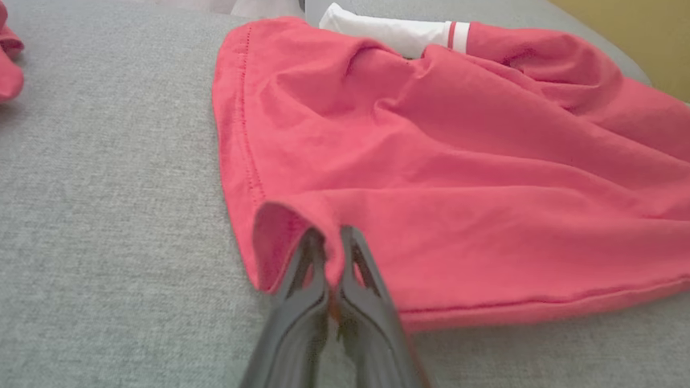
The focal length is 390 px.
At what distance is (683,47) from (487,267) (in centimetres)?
80.4

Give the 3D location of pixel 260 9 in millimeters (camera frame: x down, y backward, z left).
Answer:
(-742, -1585, 338)

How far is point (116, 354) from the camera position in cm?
11.1

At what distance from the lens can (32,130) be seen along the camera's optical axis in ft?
0.56

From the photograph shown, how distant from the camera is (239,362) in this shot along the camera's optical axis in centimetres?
11.8

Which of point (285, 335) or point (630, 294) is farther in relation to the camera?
point (630, 294)

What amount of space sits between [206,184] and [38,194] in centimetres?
6.3

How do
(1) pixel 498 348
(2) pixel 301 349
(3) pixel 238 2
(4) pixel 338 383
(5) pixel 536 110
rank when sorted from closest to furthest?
(2) pixel 301 349 < (4) pixel 338 383 < (1) pixel 498 348 < (5) pixel 536 110 < (3) pixel 238 2

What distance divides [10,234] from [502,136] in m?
0.23

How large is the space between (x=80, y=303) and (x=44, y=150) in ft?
0.27

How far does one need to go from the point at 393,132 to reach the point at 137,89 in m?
0.14

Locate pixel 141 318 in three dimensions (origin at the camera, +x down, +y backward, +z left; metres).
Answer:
(0.039, -0.120, 0.064)

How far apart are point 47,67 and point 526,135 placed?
0.27 m

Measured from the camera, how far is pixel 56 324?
0.11 m

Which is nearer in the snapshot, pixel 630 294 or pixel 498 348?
pixel 498 348

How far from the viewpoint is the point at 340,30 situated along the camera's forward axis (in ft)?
1.03

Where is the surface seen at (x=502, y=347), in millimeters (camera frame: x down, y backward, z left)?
(55, -140, -56)

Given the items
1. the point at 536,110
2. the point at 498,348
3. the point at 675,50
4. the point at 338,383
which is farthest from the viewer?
the point at 675,50

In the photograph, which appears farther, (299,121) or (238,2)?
(238,2)

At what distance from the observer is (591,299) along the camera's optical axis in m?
0.16

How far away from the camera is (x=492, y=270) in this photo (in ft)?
0.50

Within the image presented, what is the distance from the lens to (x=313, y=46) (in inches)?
9.10

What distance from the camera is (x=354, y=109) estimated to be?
224 mm
